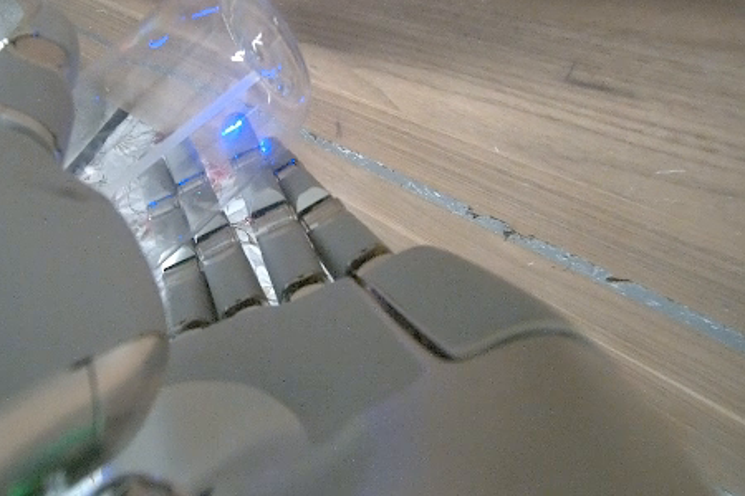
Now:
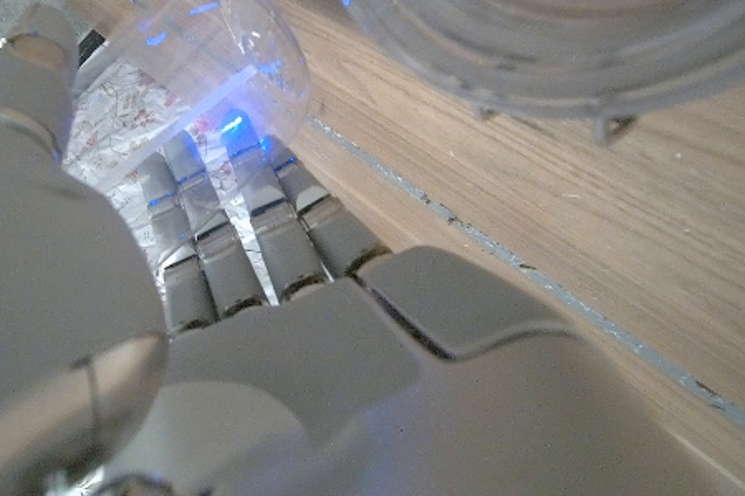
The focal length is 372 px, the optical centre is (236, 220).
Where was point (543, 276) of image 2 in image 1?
[643, 290]
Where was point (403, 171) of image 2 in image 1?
[439, 184]
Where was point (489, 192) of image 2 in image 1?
[552, 189]
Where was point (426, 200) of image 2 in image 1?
[473, 215]
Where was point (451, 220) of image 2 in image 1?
[507, 235]
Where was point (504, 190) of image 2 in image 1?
[572, 183]
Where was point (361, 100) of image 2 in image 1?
[381, 108]
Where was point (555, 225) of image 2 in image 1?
[651, 217]
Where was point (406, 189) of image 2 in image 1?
[446, 205]
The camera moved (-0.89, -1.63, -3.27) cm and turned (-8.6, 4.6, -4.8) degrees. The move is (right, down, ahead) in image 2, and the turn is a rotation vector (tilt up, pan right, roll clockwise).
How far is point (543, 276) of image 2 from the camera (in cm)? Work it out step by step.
In image 1: (643, 290)
Lens distortion: small
With the camera's turn undone = (643, 290) rotated by (8.6, -4.6, 4.8) degrees = (571, 259)
Parallax in x = 571 - 543 = 28 px
Pixels from centre = 571 - 236 = 335 px
Depth = (focal length * move right - pixels from centre * move ahead) / parallax = (372 * (-0.89) - 335 * (-3.27)) / 28 = (-331.08 - (-1095.45)) / 28 = 764.37 / 28 = 27.3 cm
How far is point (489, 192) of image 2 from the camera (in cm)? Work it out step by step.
In image 1: (552, 189)
Lens distortion: small
With the camera's turn undone = (552, 189) rotated by (8.6, -4.6, 4.8) degrees = (512, 160)
Parallax in y = 160 - 192 = -32 px
Pixels from centre = 160 - 220 = -60 px
Depth = (focal length * move down - pixels from centre * move ahead) / parallax = (372 * (-1.63) - (-60) * (-3.27)) / (-32) = (-606.36 - 196.2) / (-32) = -802.56 / (-32) = 25.1 cm
